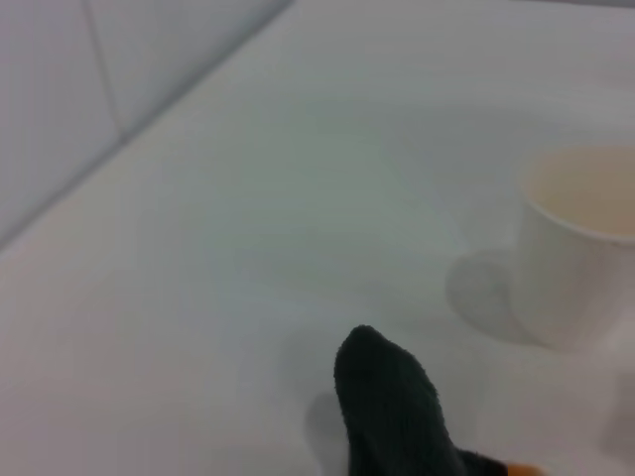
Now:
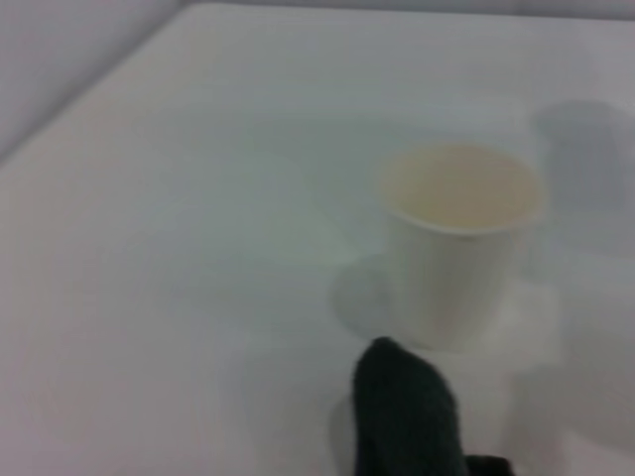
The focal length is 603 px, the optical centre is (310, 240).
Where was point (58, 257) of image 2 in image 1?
[192, 232]
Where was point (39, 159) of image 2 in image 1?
[170, 136]
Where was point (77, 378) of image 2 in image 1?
[216, 348]
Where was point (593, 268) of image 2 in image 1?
out of view
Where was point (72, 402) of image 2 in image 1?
[213, 370]
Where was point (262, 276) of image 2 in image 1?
[385, 265]
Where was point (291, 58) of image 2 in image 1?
[407, 44]
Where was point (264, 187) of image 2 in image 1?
[384, 177]
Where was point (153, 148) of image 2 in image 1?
[275, 131]
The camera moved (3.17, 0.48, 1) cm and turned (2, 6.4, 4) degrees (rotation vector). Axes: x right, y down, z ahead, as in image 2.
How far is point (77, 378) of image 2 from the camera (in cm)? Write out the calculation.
In image 1: (216, 348)
Lens distortion: small
With the camera's turn undone = (216, 348) rotated by (-2, -6.4, -4) degrees = (153, 382)
Disparity in x = 153 − 77 = 76 px
Pixels from centre = 153 − 310 = -157 px
Depth = (focal length × move right − pixels from centre × move ahead) / disparity = (603 × 3.17 − (-157) × 1) / 76 = (1911.51 − (-157)) / 76 = 2068.51 / 76 = 27.2 cm
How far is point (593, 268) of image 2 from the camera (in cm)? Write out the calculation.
In image 1: out of view, so can't triangulate
Depth ≈ 33.3 cm
